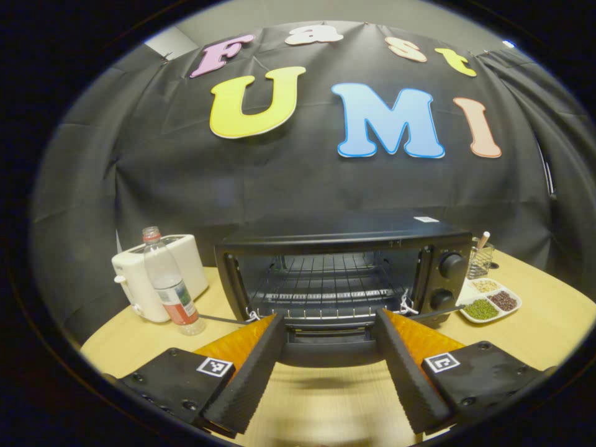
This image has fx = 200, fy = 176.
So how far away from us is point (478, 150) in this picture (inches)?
16.9
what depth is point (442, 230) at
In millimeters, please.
202
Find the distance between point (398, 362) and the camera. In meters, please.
0.068
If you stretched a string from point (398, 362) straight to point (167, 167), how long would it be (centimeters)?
79.4
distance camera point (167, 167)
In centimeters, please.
57.8
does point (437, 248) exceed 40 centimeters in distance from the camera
nope
